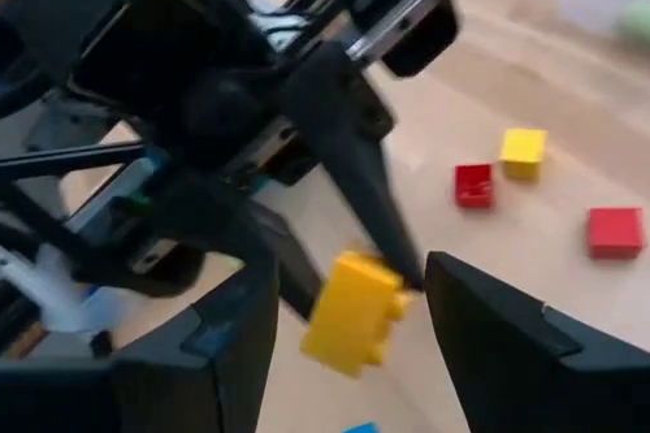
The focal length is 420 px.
width (the yellow block at (364, 299)): 2.3 cm.
range to the yellow block at (364, 299): 12.3 cm.
the yellow block at (364, 299) len: 3.4 cm.
